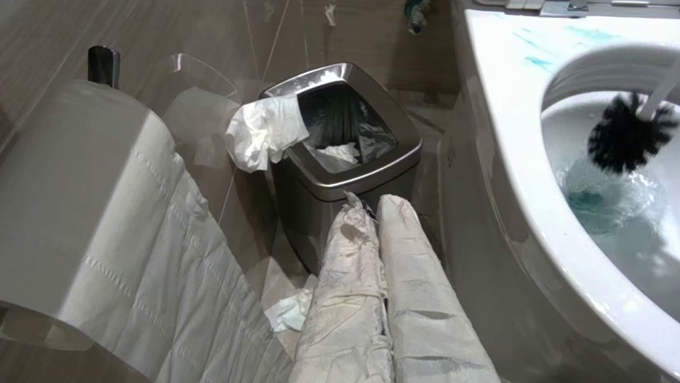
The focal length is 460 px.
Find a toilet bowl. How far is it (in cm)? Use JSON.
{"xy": [615, 271], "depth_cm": 37.1}
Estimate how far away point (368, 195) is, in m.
0.63
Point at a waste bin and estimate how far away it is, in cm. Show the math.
Pixel: (353, 113)
Edge pixels: (276, 194), (393, 100)
Apparent span = √((393 − 276)² + (194 − 100)²) = 150 px
Actual span ≈ 22.1 cm
Distance = focal length × actual span / apparent span = 460 × 22.1 / 150 = 67.8 cm
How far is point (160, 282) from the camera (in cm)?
22.8
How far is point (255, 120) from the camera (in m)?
0.63
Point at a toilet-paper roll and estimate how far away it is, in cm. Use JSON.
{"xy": [88, 246], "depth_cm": 17.7}
